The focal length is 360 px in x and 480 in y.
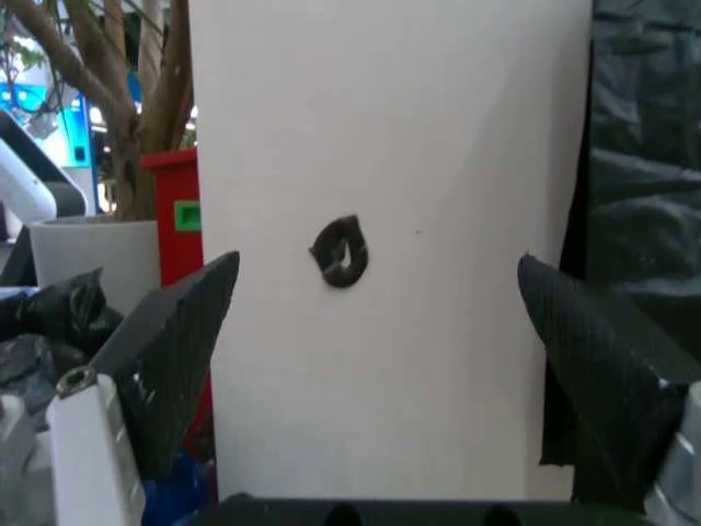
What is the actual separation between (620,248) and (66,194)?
1691 millimetres

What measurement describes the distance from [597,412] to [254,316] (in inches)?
16.37

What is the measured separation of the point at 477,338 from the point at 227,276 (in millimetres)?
363

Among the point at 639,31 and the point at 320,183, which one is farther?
the point at 320,183

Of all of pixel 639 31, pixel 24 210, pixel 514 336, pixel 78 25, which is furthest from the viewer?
pixel 24 210

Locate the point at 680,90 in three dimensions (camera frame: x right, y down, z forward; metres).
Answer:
(0.276, -0.108, 0.293)

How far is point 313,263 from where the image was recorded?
44.1cm

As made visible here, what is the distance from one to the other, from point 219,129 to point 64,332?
34.6cm

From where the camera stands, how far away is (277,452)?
477 mm

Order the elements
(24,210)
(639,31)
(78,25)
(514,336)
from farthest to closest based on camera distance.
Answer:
(24,210) > (78,25) > (514,336) > (639,31)

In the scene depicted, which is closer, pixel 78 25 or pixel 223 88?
pixel 223 88

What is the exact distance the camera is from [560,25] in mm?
371

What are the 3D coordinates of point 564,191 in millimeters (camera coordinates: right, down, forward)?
(239, -61, 389)

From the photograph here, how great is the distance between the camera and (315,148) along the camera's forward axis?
1.390 feet

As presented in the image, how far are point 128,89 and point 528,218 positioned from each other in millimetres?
866

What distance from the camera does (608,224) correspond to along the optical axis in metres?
0.30

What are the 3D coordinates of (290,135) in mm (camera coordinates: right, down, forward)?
(-69, -116, 426)

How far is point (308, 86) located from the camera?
416 mm

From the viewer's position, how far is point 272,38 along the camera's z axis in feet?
1.36

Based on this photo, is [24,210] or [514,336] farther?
[24,210]

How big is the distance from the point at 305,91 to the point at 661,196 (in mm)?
356

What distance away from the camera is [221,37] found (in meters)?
0.42

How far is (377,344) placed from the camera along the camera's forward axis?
44.0 cm
